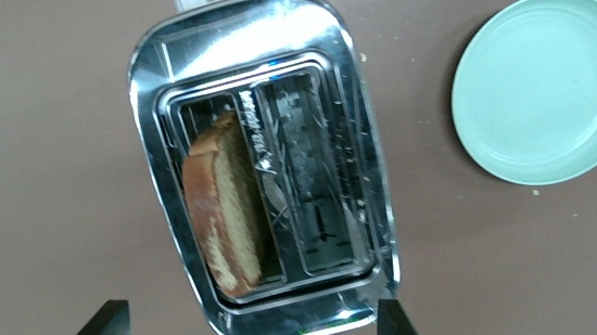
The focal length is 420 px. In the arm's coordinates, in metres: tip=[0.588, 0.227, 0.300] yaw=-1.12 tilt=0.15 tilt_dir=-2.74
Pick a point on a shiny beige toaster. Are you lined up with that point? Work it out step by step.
Shiny beige toaster: at (359, 166)
Going straight down, the gripper lands at: (267, 197)
Error right in the picture ≈ 0.062 m
Error up in the picture ≈ 0.021 m
Picture right, in the arm's axes = (cos(yaw), sin(yaw)) = (cos(-1.12), sin(-1.12)) = (0.436, -0.900)
Picture up, in the arm's axes = (-sin(yaw), cos(yaw)) = (0.900, 0.436)
Move = error right × picture right + error up × picture up = 0.062 × (0.436, -0.900) + 0.021 × (0.900, 0.436) = (0.046, -0.047) m
Target = tip + move = (0.588, 0.227) + (0.046, -0.047) = (0.634, 0.180) m
Distance to move = √(0.046² + (-0.047)²) = 0.066 m
Lined up (within 0.02 m)? 0.066 ≥ 0.02, so no
